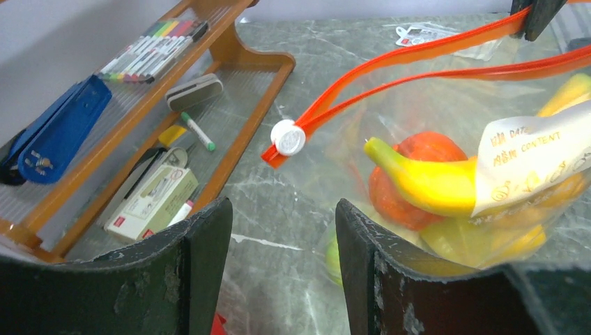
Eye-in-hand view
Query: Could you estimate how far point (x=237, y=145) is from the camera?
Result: 0.475 m
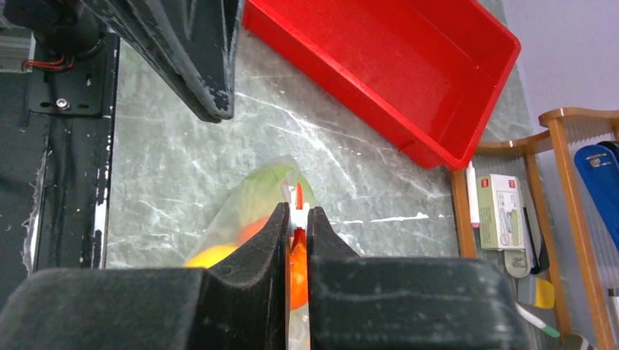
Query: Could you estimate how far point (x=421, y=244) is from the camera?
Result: 0.474 m
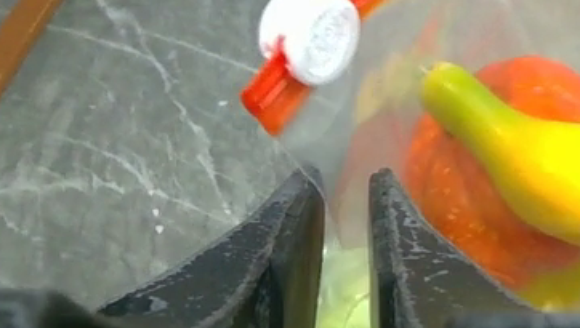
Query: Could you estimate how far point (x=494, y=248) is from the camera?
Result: 0.188 m
